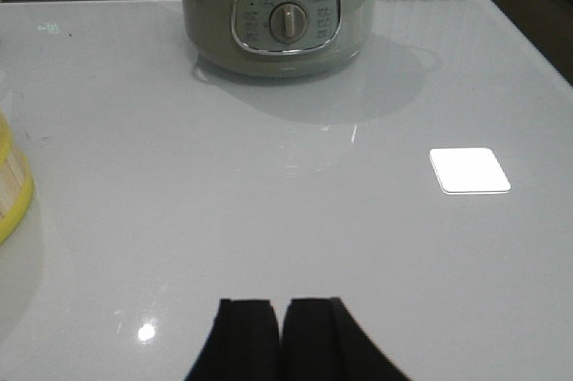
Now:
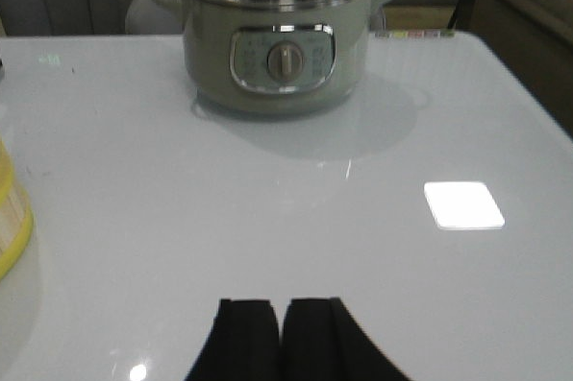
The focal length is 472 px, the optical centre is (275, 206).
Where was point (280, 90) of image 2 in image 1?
[283, 52]
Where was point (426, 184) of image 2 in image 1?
[432, 150]
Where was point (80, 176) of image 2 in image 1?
[80, 140]
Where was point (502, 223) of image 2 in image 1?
[508, 187]
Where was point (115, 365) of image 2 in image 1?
[120, 326]
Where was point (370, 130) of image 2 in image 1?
[376, 93]
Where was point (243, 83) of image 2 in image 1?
[245, 45]
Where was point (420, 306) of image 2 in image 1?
[425, 269]
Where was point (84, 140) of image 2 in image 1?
[83, 105]
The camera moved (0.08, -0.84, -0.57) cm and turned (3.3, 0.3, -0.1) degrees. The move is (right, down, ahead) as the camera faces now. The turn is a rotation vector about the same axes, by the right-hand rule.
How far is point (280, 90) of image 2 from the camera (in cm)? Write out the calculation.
In image 1: (283, 52)
Lens distortion: small
Corrected for the turn = (283, 52) rotated by (-3.3, -0.3, 0.1) degrees = (281, 82)
Shift in y = 82 - 90 = -8 px, too small to triangulate
Depth by eye ~ 55.1 cm
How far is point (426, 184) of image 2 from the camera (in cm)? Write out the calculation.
In image 1: (432, 150)
Lens distortion: small
Corrected for the turn = (432, 150) rotated by (-3.3, -0.3, 0.1) degrees = (429, 178)
Shift in y = 178 - 184 = -6 px, too small to triangulate
Depth by eye ~ 50.0 cm
